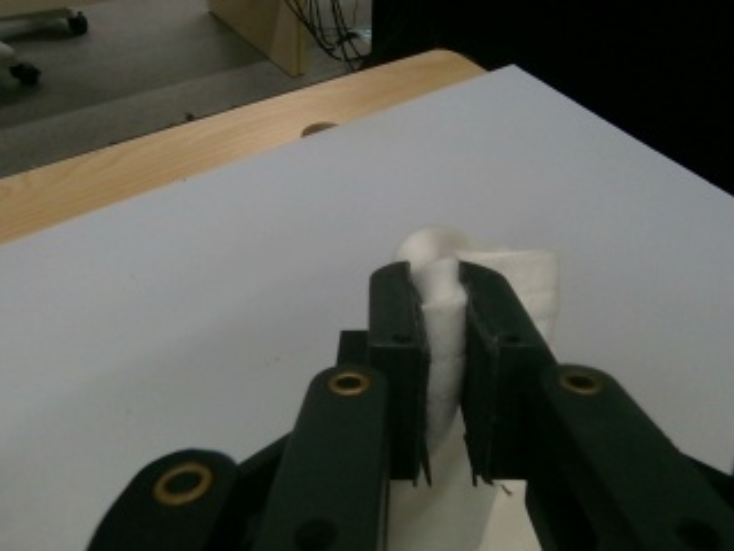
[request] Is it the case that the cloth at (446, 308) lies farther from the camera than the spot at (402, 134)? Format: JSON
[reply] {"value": false}
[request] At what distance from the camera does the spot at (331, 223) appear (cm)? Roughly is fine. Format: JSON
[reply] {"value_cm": 37}
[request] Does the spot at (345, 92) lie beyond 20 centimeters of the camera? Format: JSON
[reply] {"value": true}
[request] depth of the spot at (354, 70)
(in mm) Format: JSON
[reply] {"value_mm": 1649}
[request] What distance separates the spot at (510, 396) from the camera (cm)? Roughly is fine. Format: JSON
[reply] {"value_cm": 8}
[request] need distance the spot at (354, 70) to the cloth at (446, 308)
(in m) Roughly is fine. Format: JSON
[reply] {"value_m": 1.69}
